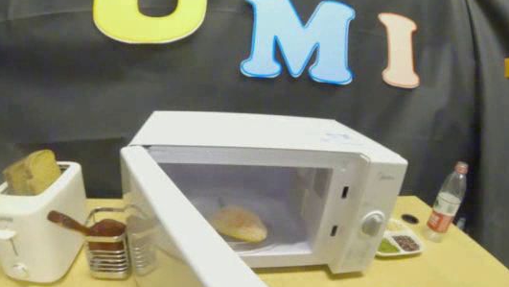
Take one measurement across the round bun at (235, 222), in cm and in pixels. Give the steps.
Physical span ≈ 11.9 cm
Edge pixels: (215, 212), (265, 238)
Span in pixels = √((265 - 215)² + (238 - 212)²) = 56 px
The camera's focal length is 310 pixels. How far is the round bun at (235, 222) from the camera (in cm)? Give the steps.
Distance from the camera = focal length × physical span / span in pixels = 310 × 11.9 / 56 = 65.9 cm
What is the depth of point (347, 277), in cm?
56.2
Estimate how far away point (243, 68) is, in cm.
80.2
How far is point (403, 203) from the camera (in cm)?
88.5
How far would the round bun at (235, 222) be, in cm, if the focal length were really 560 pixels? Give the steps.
Distance from the camera = focal length × physical span / span in pixels = 560 × 11.9 / 56 = 119.0 cm
